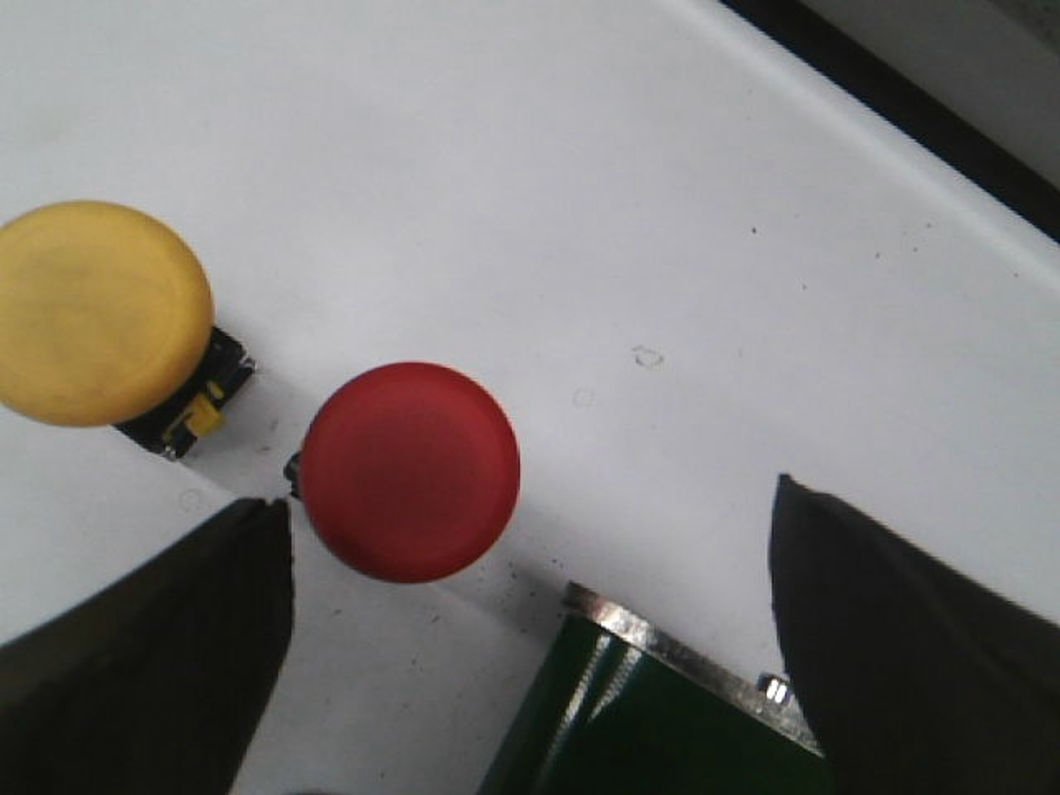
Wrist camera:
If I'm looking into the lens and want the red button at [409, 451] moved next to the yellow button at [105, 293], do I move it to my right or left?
Right.
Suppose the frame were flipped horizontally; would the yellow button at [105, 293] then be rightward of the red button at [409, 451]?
Yes.
